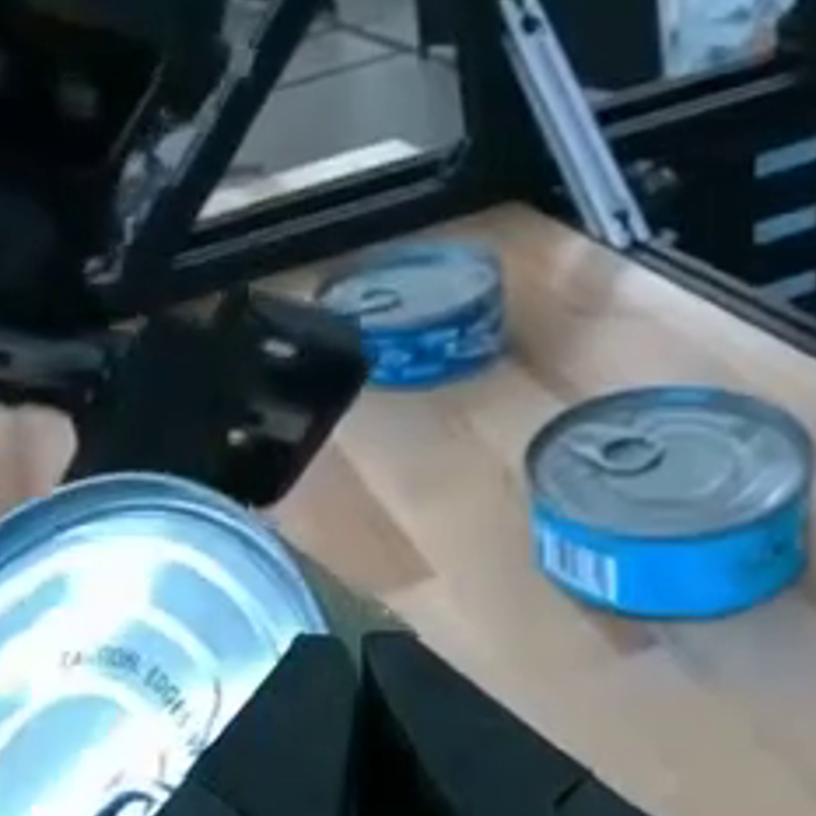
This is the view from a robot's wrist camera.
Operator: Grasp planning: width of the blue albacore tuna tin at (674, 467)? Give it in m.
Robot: About 0.075 m
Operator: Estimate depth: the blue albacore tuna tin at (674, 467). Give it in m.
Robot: About 0.346 m
